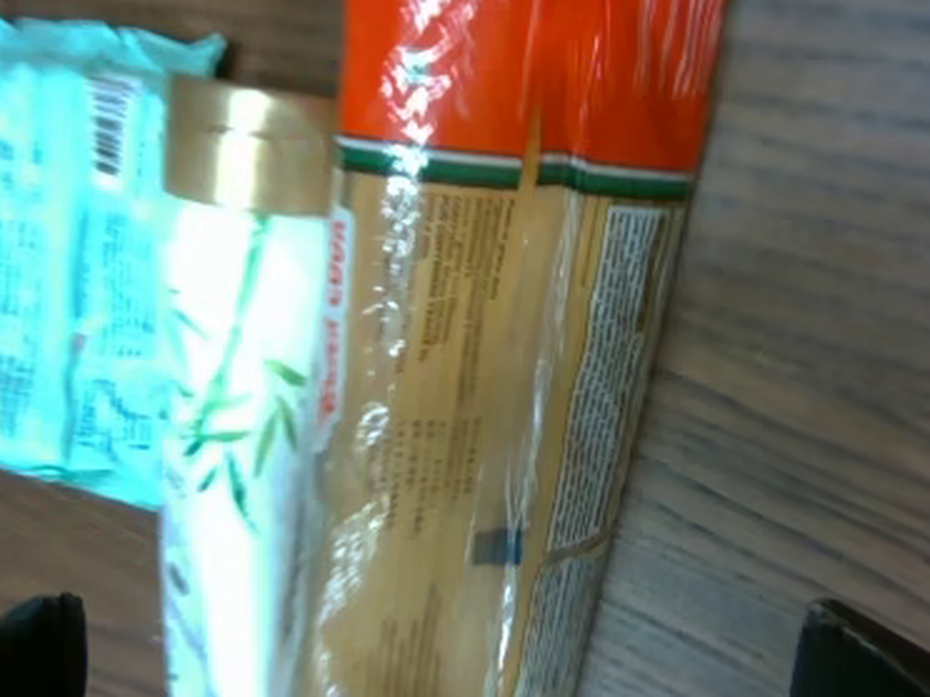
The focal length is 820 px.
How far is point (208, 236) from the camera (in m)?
0.174
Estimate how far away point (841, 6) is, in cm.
16.4
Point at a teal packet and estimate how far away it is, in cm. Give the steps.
Position in the image: (46, 400)
Edges: (20, 473), (84, 23)
Span in pixels = sqrt((84 - 20)^2 + (473 - 23)^2) = 455 px
True span ≈ 12.6 cm
Distance = focal length * true span / span in pixels = 820 * 12.6 / 455 = 22.7 cm
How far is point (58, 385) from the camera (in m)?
0.224
